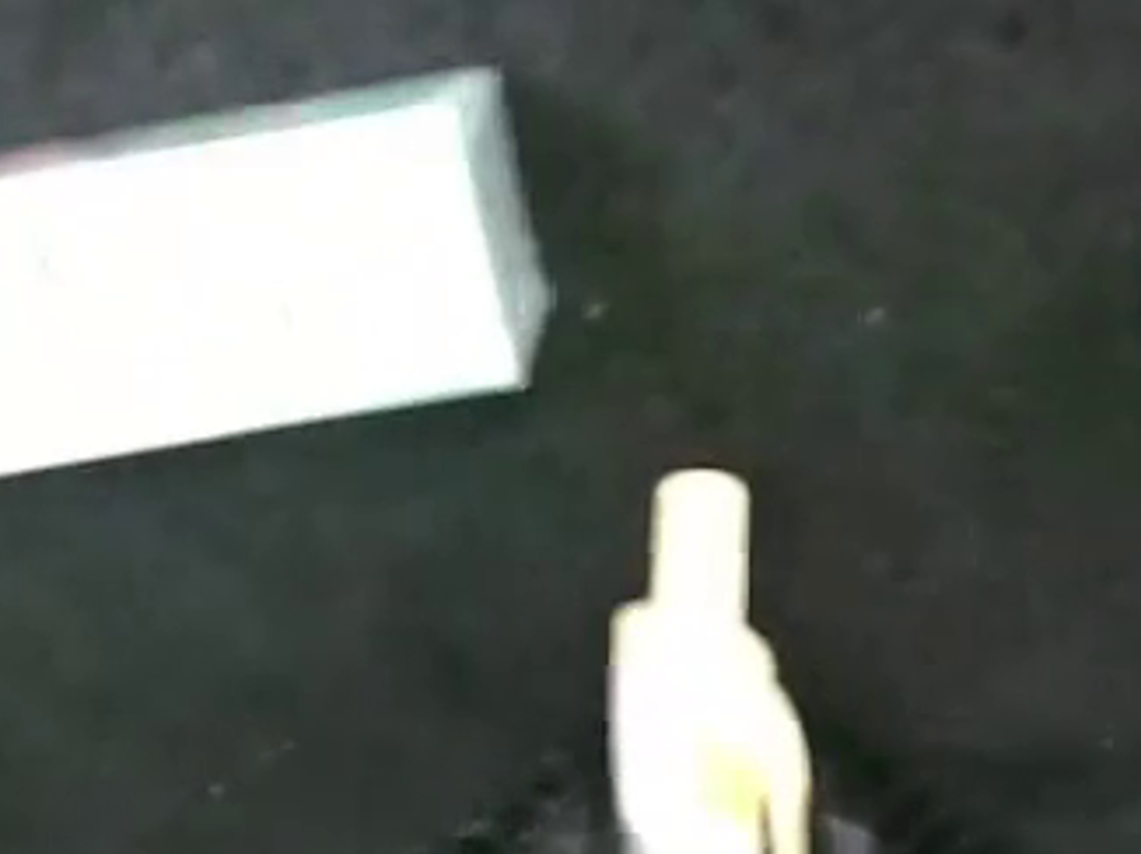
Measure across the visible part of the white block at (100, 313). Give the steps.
Physical size ≈ 2.0 cm
Opposite edges: (71, 144), (125, 454)
Apparent size = sqrt((125 - 71)^2 + (454 - 144)^2) = 315 px
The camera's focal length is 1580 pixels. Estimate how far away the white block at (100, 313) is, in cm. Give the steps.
Distance from the camera = focal length * physical size / apparent size = 1580 * 2.0 / 315 = 10.0 cm
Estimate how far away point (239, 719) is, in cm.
11.8
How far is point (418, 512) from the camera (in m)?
0.112
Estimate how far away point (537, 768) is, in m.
0.120
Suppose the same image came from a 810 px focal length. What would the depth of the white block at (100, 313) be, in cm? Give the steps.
Distance from the camera = focal length * physical size / apparent size = 810 * 2.0 / 315 = 5.1 cm
